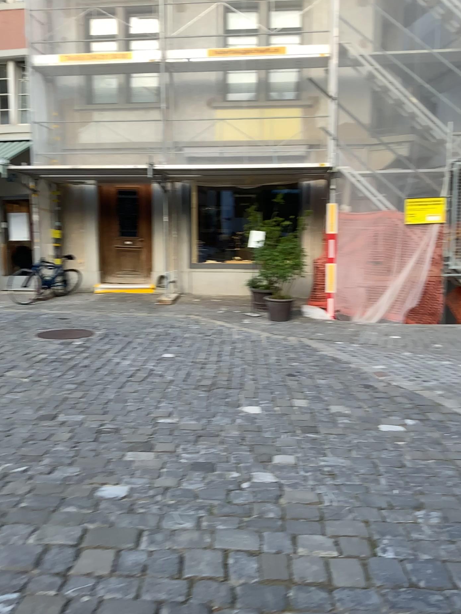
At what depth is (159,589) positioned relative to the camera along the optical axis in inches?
76.4

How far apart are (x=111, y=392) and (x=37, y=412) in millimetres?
670

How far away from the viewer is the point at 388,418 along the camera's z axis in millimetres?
3946

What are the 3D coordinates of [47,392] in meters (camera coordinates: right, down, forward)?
(-1.51, 0.71, 4.35)

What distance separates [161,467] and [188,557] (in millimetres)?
895

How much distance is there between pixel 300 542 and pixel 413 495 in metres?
0.77

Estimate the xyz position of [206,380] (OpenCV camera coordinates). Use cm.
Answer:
(-22, 68, 488)

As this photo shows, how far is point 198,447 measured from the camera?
10.8 feet

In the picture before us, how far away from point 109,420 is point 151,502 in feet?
4.14

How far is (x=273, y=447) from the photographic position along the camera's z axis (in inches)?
131

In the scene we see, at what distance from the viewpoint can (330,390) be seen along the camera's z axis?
15.4ft

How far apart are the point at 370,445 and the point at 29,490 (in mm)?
2034

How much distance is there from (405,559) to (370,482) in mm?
685

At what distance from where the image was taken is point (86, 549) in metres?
2.17

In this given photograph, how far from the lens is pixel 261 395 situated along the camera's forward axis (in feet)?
14.7

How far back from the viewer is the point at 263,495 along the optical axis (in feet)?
8.78

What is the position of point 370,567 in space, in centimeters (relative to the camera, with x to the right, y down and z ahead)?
(56, 103, 211)

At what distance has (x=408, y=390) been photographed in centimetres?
473
